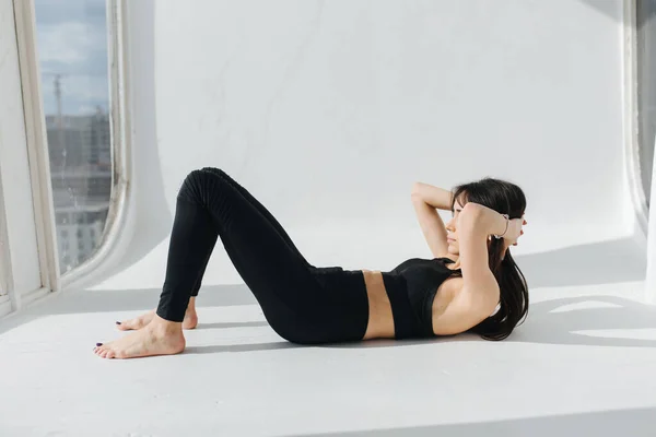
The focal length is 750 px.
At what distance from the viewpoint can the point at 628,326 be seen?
2.16 m

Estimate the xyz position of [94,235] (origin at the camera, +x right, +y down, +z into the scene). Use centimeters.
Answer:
(-112, 8, 361)

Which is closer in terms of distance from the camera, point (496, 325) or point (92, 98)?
point (496, 325)

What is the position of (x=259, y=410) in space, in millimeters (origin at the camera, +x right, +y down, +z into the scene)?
(-140, 393, 1536)

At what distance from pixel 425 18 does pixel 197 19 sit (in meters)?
1.24

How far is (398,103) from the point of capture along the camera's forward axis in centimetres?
403

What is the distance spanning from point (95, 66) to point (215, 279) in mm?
1497

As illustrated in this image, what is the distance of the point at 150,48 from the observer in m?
4.10

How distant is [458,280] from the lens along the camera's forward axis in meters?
1.95

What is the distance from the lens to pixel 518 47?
13.2 feet

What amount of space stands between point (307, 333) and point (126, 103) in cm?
247

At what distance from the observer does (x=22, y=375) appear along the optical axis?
1.82 m

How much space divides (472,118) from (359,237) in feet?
3.00

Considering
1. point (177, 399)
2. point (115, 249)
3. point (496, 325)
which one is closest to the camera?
point (177, 399)

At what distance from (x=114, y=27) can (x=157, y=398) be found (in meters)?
2.91

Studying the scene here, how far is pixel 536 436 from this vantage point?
138 centimetres

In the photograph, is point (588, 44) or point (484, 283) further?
point (588, 44)

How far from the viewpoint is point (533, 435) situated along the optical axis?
1.39m

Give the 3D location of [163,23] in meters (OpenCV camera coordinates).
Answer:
(-0.90, -1.07, 4.11)

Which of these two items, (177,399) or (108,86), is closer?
(177,399)

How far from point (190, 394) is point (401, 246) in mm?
2060

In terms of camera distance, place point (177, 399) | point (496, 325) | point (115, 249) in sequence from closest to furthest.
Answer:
point (177, 399) → point (496, 325) → point (115, 249)

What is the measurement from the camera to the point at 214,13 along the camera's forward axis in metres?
4.08
